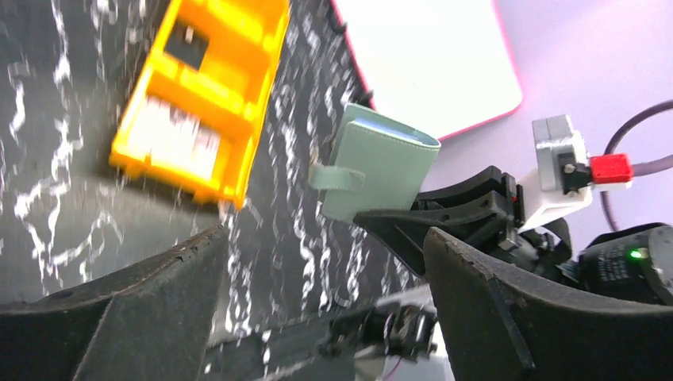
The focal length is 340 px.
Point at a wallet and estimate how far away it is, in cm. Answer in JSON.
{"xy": [370, 178], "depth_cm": 28.4}
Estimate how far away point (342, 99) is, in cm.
71.5
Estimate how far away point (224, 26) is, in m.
0.474
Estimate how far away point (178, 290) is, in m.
0.102
